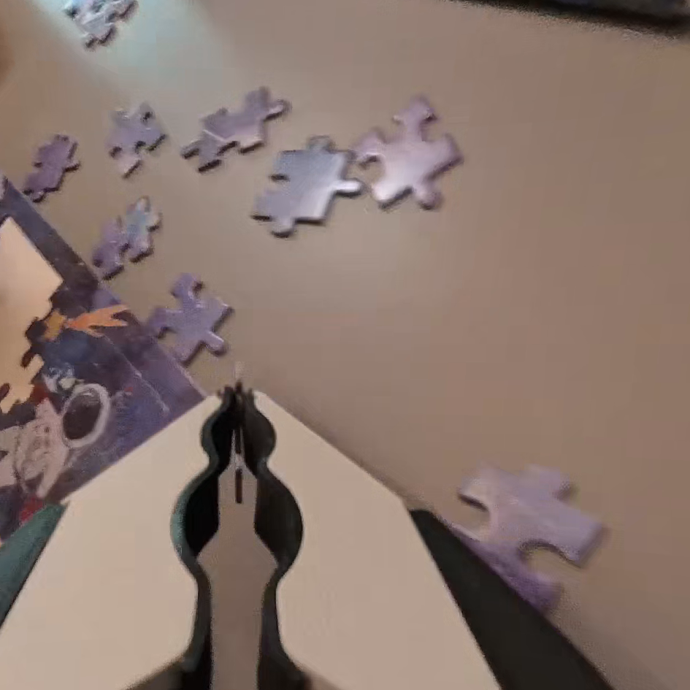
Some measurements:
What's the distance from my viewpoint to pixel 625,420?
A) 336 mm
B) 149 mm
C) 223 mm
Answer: B
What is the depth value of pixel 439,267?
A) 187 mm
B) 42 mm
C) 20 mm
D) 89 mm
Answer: A
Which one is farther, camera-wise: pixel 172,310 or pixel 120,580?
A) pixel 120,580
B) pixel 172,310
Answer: B
